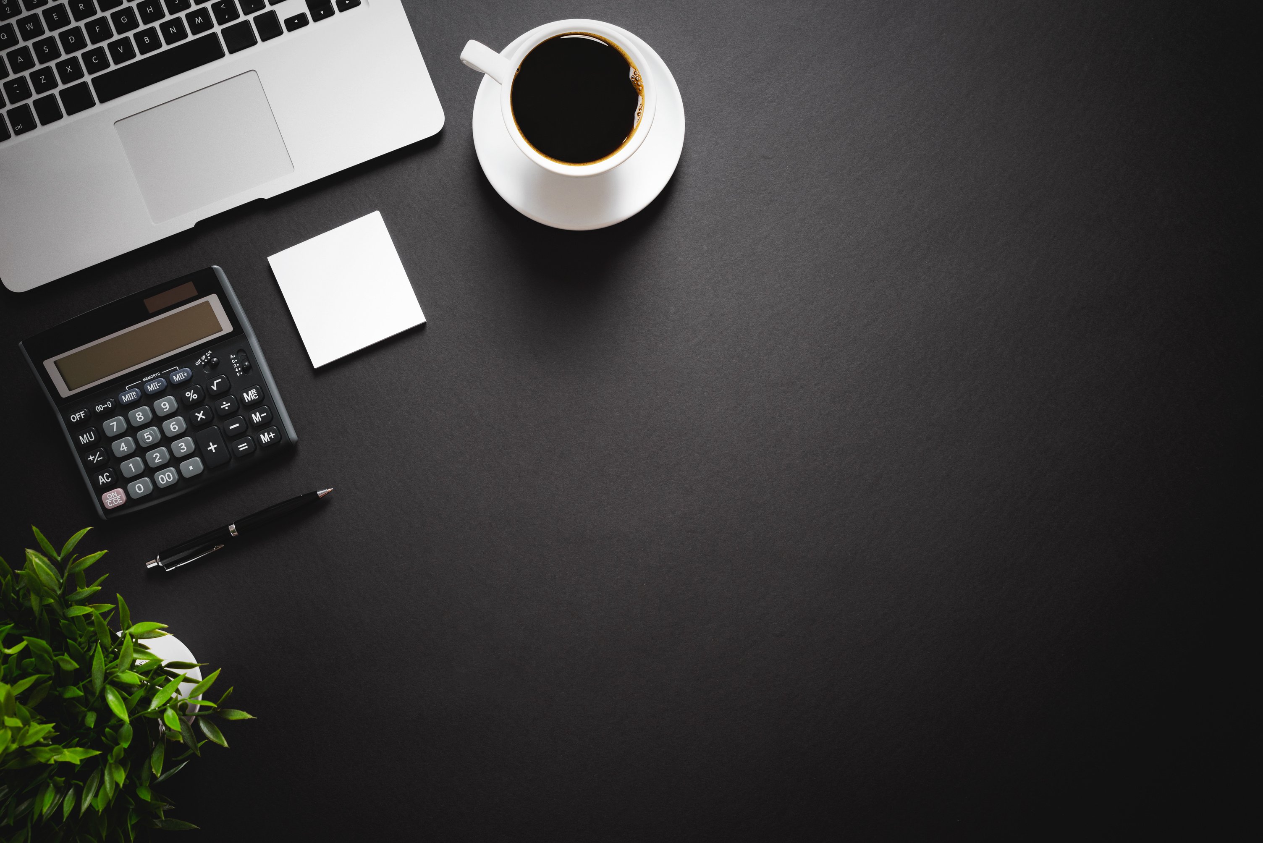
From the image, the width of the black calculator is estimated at 5.7 inches.
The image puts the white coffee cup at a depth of 20.8 inches.
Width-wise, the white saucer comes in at 5.3 inches.
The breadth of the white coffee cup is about 3.6 inches.
